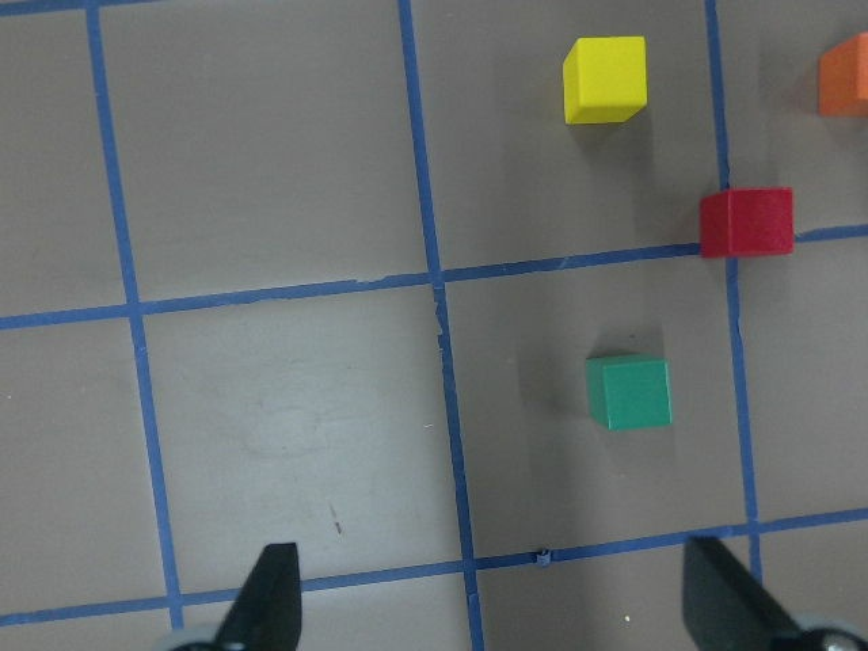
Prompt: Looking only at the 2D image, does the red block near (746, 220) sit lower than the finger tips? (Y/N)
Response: N.

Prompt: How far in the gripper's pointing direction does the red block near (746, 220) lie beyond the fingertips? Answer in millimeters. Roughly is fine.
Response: 315

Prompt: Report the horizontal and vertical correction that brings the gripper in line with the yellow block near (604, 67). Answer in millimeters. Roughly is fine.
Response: 104 to the right / 209 up

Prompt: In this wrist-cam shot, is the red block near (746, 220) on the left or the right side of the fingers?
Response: right

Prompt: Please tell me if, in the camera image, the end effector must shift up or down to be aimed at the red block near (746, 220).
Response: up

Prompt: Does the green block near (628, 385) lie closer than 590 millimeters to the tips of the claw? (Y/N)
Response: Y.

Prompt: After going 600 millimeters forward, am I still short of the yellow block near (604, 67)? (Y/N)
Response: N.

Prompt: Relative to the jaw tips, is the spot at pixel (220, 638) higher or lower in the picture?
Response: Lower.

